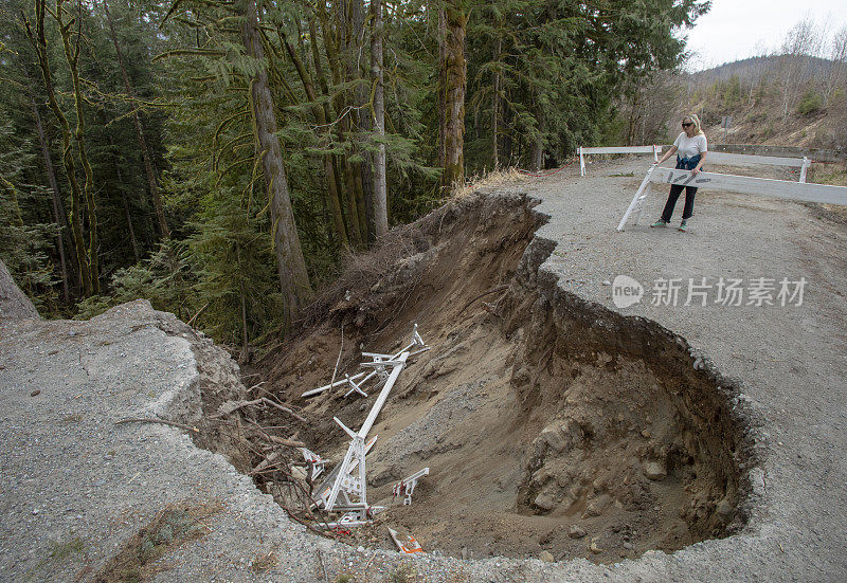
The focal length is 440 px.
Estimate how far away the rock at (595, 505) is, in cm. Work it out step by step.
Endpoints: (582, 515), (611, 501)
True span ≈ 27.7 cm
Span in pixels = sqrt((611 - 582)^2 + (515 - 501)^2) = 32 px
Distance = focal length * true span / span in pixels = 440 * 27.7 / 32 = 380.9 cm
